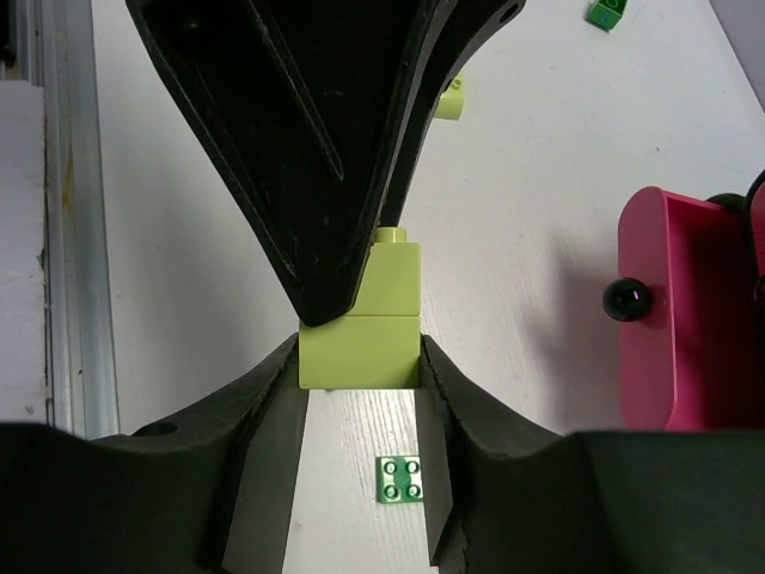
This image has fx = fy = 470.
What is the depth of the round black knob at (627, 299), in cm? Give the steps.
Actual size ≈ 2.9 cm
Edges: (603, 299), (650, 299)
Apparent size = 650 − 603 = 47 px
Distance = focal length × actual size ÷ apparent size = 470 × 2.9 ÷ 47 = 29.0 cm
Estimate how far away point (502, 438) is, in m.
0.072
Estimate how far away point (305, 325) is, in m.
0.121
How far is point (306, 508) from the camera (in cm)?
32.5
